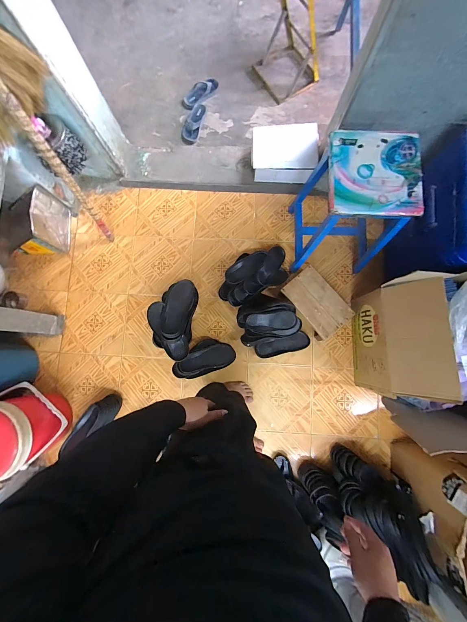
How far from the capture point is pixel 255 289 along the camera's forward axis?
3.795 ft

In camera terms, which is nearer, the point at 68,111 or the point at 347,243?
the point at 68,111

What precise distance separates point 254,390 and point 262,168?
1.040 metres

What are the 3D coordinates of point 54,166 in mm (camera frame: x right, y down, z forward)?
(-657, -529, 943)

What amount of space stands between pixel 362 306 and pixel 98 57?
6.941 feet

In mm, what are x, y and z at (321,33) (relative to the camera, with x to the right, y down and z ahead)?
(529, -1677, 1550)

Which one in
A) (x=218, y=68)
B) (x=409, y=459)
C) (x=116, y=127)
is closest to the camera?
(x=409, y=459)

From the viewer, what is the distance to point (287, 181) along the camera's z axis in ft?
4.084

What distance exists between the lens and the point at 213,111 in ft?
4.954

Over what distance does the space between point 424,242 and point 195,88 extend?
1.488 m

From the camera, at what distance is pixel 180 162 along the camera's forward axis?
51.84 inches

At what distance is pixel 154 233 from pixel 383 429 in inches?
56.64

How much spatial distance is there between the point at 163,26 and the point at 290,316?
1.946 meters

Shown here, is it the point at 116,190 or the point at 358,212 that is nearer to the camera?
the point at 358,212

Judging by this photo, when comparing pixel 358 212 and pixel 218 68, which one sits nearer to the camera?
pixel 358 212

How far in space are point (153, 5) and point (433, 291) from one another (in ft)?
7.551

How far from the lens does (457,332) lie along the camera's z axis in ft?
2.614

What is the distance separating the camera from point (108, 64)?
1552 millimetres

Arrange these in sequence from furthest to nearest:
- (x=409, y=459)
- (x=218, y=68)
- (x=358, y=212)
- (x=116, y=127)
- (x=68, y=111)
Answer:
(x=218, y=68) > (x=116, y=127) > (x=409, y=459) > (x=68, y=111) > (x=358, y=212)

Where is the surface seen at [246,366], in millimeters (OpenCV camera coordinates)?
(60, 259, 1200)

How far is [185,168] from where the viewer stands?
1.313 meters

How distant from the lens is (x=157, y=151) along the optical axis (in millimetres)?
1337

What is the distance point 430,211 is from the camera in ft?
2.956
